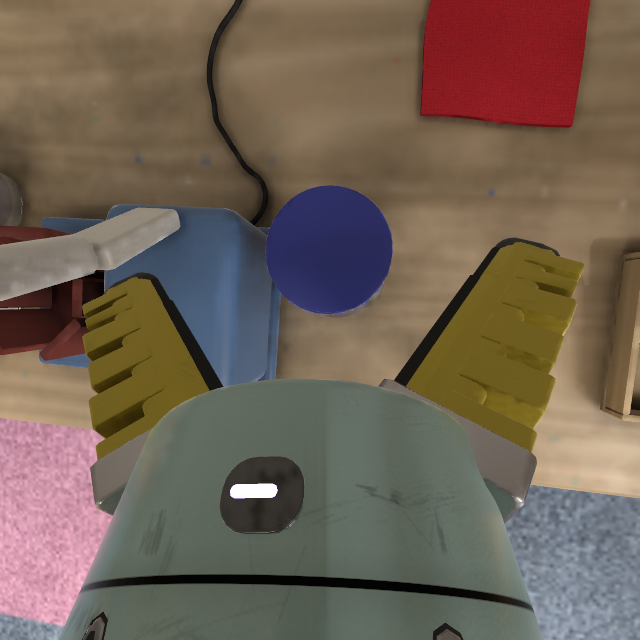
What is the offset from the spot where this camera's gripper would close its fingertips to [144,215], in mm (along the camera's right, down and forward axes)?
(-107, -53, 75)

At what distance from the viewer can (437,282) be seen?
0.339 metres

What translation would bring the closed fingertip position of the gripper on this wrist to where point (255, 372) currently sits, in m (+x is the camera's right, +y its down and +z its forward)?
(-0.059, 0.059, 0.171)

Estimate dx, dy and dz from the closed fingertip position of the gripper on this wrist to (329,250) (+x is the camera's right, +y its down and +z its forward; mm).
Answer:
(4, -22, 32)

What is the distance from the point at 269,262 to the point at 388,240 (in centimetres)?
5.7

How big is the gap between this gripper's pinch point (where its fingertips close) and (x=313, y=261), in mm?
38

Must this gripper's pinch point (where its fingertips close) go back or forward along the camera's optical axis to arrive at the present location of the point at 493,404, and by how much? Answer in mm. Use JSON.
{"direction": "back", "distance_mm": 54}

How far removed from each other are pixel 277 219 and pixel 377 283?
0.057m

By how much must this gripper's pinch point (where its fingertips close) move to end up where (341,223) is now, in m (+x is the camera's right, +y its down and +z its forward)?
(0.010, -0.035, 0.031)

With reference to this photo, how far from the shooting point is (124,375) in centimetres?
7.8

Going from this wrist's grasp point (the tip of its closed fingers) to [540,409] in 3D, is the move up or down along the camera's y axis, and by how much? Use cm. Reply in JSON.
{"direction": "down", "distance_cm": 2.7}

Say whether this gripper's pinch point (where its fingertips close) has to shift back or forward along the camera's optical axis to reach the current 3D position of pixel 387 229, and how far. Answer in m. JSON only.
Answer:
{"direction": "forward", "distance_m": 0.029}

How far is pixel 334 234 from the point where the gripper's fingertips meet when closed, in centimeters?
4.4

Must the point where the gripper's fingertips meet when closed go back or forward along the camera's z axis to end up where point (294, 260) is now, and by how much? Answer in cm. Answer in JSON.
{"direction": "forward", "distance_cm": 3.4}

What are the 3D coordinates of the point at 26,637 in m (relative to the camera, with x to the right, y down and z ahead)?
(-1.336, 1.446, 1.439)

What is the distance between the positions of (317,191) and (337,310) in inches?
2.24

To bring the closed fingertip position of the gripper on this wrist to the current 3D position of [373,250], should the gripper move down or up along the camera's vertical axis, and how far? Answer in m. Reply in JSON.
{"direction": "up", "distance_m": 0.022}

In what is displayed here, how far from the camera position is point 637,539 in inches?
44.48

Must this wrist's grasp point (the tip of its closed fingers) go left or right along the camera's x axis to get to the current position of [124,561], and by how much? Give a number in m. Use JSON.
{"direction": "left", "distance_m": 0.023}

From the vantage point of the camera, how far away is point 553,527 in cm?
115.9
